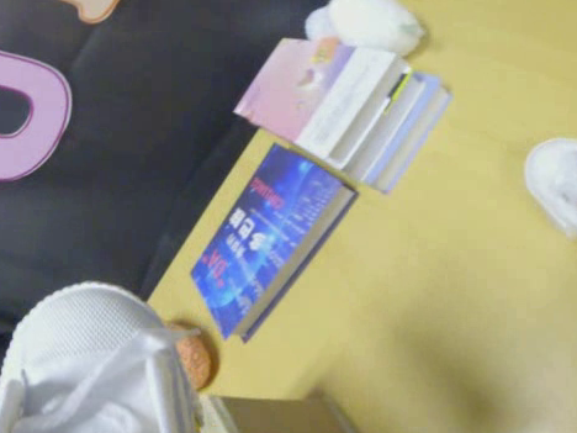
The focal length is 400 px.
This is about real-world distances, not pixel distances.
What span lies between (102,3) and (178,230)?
1.842ft

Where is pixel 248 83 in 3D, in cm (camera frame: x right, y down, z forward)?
(-6.3, -30.4, 76.4)

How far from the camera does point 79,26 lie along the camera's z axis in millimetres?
564

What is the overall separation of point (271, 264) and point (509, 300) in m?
0.287

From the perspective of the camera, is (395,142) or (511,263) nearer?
(511,263)

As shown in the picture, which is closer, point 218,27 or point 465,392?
point 465,392

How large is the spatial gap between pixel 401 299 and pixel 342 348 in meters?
0.089

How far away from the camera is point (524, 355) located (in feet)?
0.931

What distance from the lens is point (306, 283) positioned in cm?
49.1

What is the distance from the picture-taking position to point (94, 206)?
740mm

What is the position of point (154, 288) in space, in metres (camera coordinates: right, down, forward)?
(-0.289, 0.176, 0.831)

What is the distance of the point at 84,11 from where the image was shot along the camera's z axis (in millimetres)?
553

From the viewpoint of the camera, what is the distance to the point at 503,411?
0.268 meters

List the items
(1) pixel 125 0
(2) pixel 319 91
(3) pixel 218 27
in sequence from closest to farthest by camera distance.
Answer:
1. (2) pixel 319 91
2. (1) pixel 125 0
3. (3) pixel 218 27

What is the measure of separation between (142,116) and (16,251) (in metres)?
0.406

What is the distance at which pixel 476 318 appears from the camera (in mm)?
332

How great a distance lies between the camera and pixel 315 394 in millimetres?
402

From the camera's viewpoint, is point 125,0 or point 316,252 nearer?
point 316,252

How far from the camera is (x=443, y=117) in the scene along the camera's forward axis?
45.9 cm

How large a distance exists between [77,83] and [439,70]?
22.69 inches

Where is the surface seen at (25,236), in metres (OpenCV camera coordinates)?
(-0.519, 0.026, 0.686)

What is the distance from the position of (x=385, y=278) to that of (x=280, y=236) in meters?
0.151

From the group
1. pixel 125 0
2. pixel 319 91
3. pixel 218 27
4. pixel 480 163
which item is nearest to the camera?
pixel 480 163
